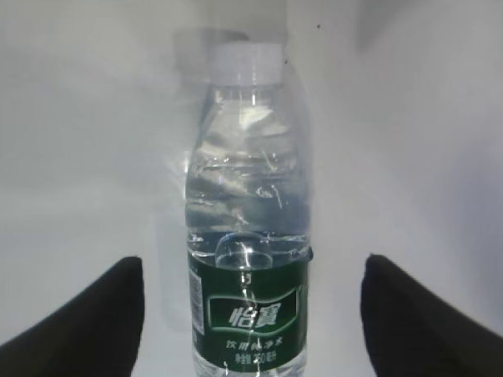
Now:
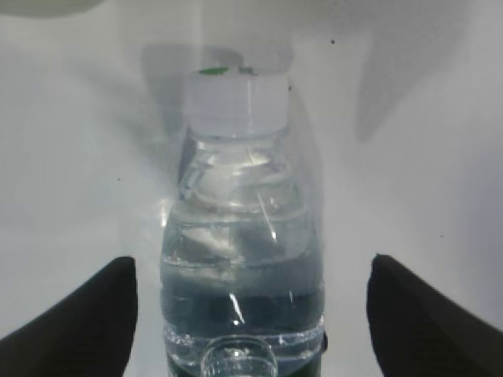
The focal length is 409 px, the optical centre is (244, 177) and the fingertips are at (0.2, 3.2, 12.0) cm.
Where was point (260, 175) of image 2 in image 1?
[262, 119]
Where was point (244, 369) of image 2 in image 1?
[248, 259]
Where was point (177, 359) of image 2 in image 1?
[196, 254]
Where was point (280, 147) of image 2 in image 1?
[277, 100]
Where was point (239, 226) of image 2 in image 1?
[246, 156]
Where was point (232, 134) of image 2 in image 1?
[241, 84]
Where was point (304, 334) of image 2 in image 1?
[293, 237]
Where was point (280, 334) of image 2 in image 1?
[275, 235]
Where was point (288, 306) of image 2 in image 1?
[281, 213]
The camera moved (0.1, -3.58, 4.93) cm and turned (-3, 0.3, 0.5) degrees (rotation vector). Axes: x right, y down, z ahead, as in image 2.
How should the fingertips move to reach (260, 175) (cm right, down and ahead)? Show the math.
Same point in image 1: (262, 119)
Lens distortion: small
Corrected for the turn = (262, 119) rotated by (3, -0.3, -0.5) degrees = (259, 97)
Shift in y = 97 - 175 = -78 px
Pixels from centre = 97 - 177 = -80 px
Depth = (focal length * move down - pixels from centre * move ahead) / shift = (409 * (-3.58) - (-80) * 4.93) / (-78) = (-1464.22 - (-394.4)) / (-78) = -1069.82 / (-78) = 13.7 cm
Right of the camera = (x - centre x) * depth / focal length = (260 - 244) * 13.7 / 409 = 0.5 cm
Down from the camera = (y - centre y) * depth / focal length = (175 - 177) * 13.7 / 409 = -0.1 cm
From the fingertips = (right, down, depth) - fingertips = (0.5, -0.1, 13.7) - (0.2, 3.2, 12.0) = (0.3, -3.3, 1.7) cm
Between the fingers? no
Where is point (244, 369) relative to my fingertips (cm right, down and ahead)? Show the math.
Same point in image 1: (248, 259)
Lens distortion: small
Corrected for the turn = (248, 259) rotated by (3, -0.3, -0.5) degrees = (246, 237)
Shift in y = 237 - 369 = -132 px
Pixels from centre = 237 - 177 = 60 px
Depth = (focal length * move down - pixels from centre * move ahead) / shift = (409 * (-3.58) - 60 * 4.93) / (-132) = (-1464.22 - 295.8) / (-132) = -1760.02 / (-132) = 13.3 cm
Right of the camera = (x - centre x) * depth / focal length = (244 - 244) * 13.3 / 409 = 0.0 cm
Down from the camera = (y - centre y) * depth / focal length = (369 - 177) * 13.3 / 409 = 6.2 cm
From the fingertips = (right, down, depth) - fingertips = (0.0, 6.2, 13.3) - (0.2, 3.2, 12.0) = (-0.2, 3.0, 1.3) cm
Between the fingers? no
